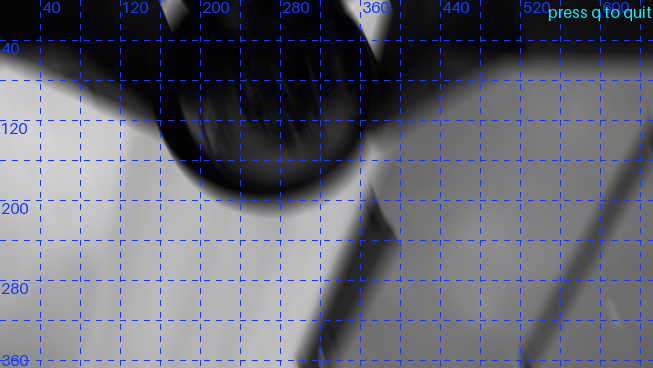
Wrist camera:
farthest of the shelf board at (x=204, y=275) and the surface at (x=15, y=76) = surface at (x=15, y=76)
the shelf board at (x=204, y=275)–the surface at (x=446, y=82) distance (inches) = 11
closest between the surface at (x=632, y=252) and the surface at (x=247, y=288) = surface at (x=247, y=288)
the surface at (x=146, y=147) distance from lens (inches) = 10
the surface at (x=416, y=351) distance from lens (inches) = 60
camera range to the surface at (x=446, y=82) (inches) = 3
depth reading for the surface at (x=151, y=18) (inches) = 3
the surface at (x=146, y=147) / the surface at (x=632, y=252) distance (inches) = 78
